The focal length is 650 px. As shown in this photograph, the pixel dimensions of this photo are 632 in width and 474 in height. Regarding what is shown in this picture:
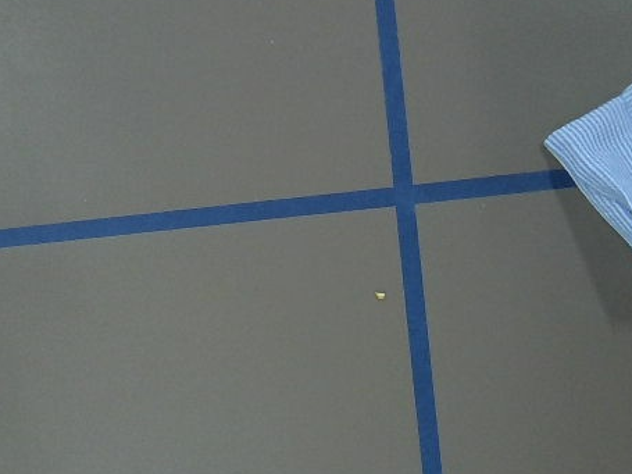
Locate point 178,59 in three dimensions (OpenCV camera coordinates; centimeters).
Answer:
(-7.2, -9.3, 34.2)

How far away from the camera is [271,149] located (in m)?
0.338

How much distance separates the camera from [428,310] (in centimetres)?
33.1

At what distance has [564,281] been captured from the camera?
0.329 metres

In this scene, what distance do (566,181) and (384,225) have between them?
0.093m

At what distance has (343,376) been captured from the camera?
0.329 metres

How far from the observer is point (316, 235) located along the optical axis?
0.334 meters

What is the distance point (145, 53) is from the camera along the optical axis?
1.124 feet

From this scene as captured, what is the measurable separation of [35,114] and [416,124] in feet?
0.659

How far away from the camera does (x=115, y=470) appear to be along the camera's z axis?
33.0 centimetres

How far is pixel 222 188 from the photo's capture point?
0.337 meters

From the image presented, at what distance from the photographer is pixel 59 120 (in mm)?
342

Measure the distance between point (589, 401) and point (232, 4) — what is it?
27.2cm

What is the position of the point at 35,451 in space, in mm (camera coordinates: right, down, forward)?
(-149, 114, 332)

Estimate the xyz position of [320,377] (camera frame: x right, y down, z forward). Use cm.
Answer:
(0.2, 7.2, 33.0)

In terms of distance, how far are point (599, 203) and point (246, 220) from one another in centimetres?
17.5

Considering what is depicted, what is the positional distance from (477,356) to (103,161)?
0.218 meters

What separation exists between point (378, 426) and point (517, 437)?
0.228 ft
